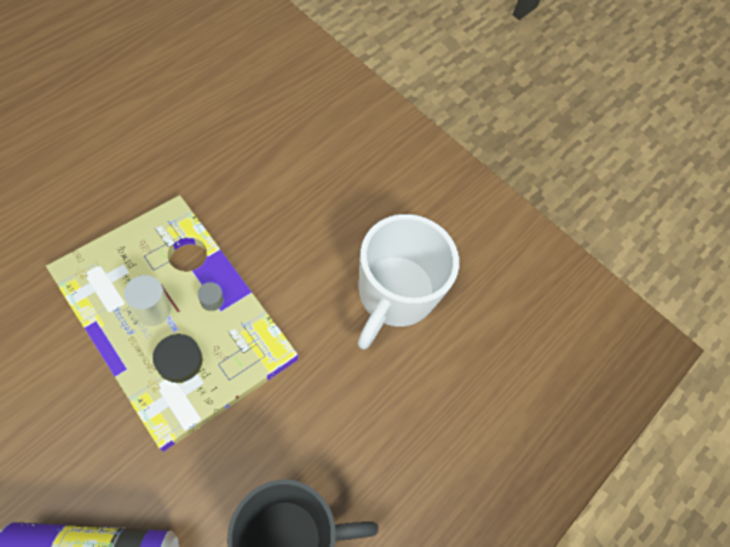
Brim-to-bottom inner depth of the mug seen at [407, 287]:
6.8 centimeters
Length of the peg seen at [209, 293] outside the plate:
1.7 centimeters
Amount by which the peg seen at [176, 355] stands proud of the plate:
1.6 centimeters
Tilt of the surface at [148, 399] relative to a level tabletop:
0°
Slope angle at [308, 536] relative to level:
1°
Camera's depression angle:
64°
